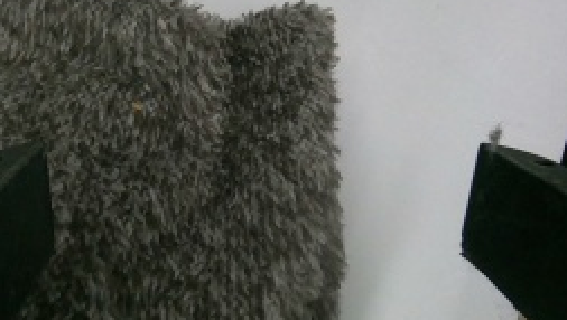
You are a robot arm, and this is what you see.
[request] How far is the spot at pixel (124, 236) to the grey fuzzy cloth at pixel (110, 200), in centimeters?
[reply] 1.0 centimeters
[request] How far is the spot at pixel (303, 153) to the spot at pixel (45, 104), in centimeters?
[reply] 7.0 centimeters
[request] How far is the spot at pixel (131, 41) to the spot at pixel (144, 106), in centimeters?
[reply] 1.9 centimeters
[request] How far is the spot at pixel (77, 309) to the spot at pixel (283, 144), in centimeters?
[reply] 6.2 centimeters
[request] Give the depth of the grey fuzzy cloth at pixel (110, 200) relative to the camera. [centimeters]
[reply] 11.5 centimeters
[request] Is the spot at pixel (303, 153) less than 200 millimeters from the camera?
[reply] Yes
